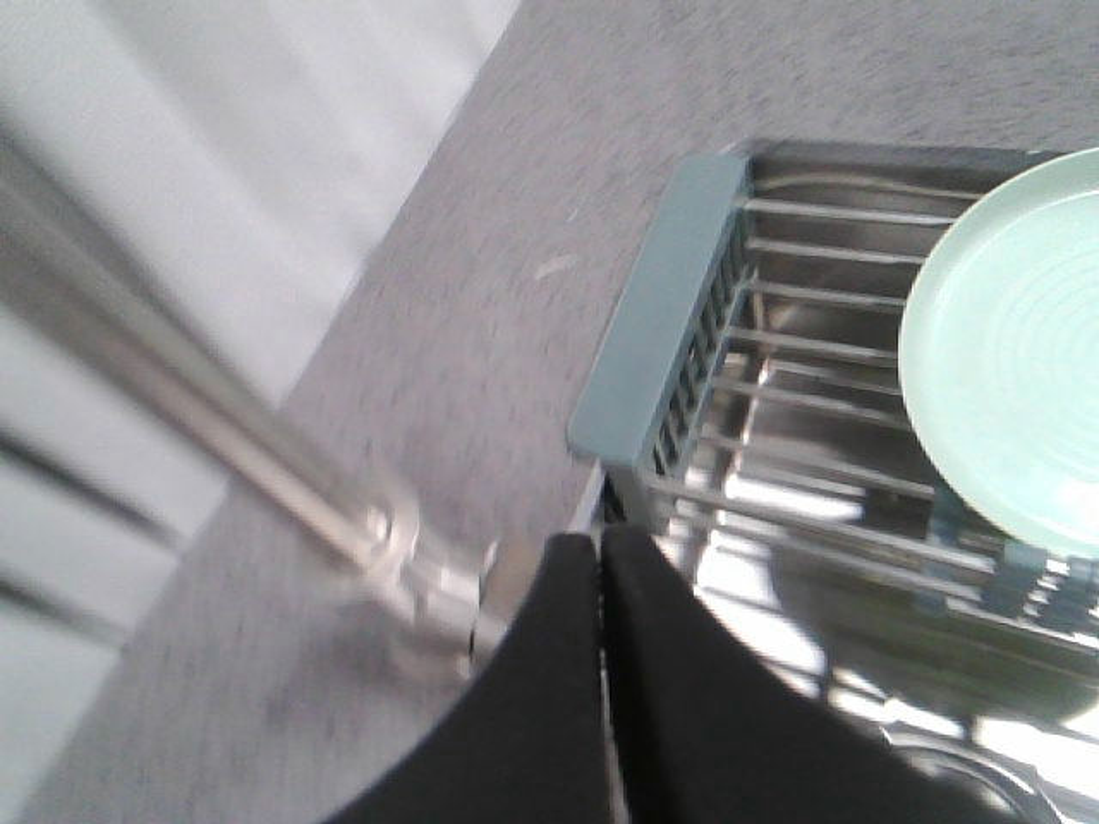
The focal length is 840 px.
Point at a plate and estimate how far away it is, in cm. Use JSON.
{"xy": [1001, 309], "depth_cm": 39.2}
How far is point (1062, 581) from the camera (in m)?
0.32
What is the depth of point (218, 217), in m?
0.42
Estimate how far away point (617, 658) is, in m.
0.09
